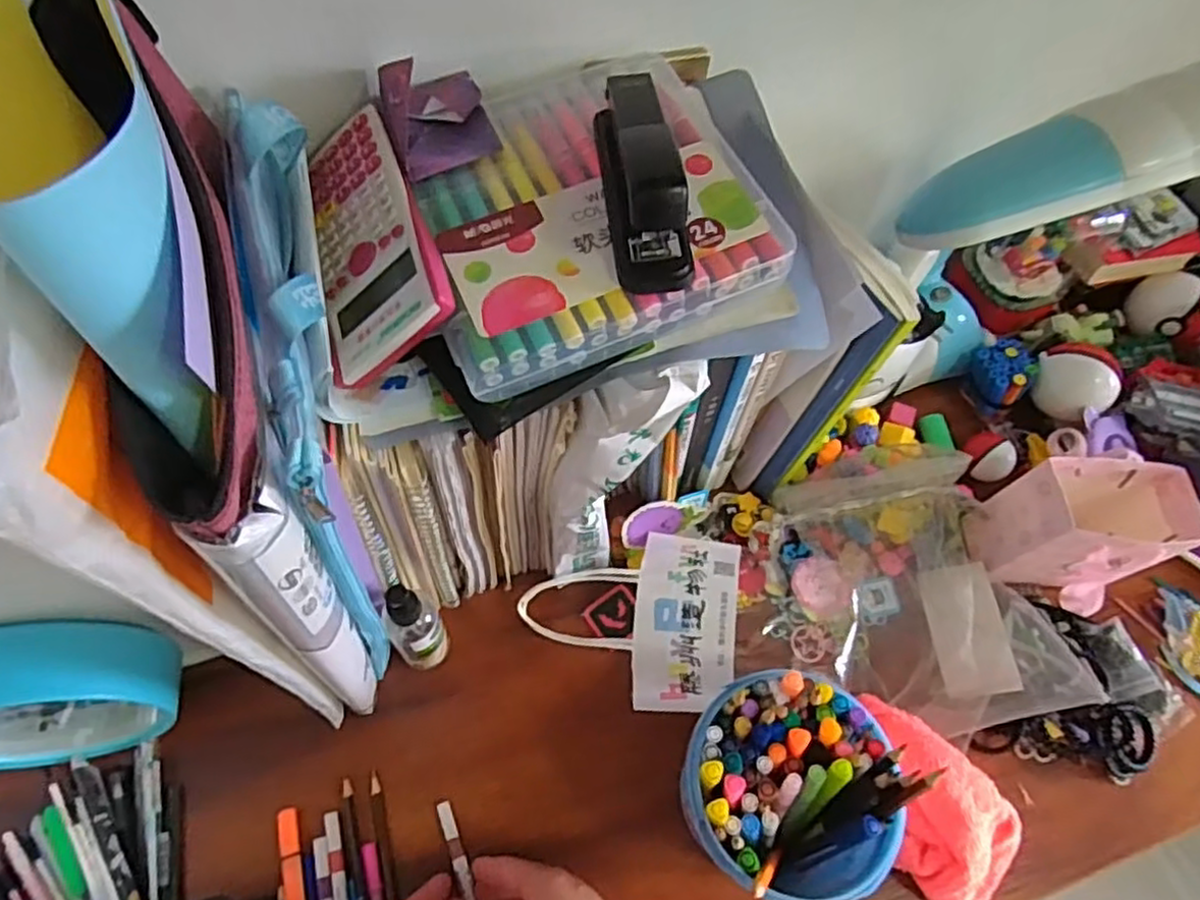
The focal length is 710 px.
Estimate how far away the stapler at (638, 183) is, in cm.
36.4
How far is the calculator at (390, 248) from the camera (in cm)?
39.4
